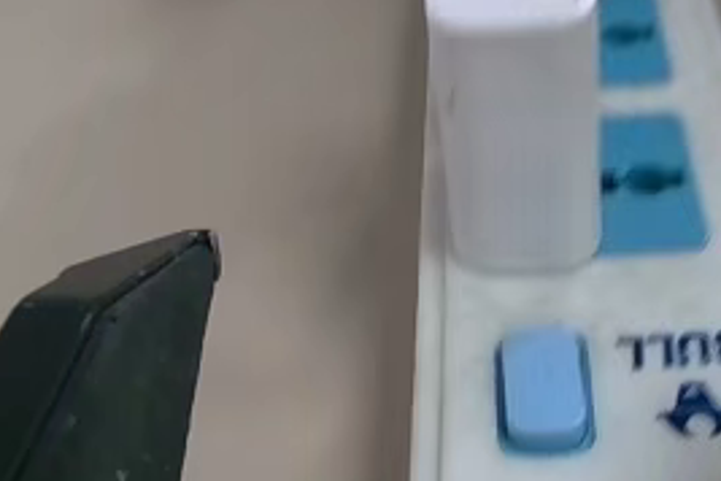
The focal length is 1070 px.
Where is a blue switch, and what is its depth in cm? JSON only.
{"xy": [544, 385], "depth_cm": 14.2}
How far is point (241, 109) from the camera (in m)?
0.241
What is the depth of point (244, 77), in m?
0.250
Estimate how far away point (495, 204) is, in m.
0.152
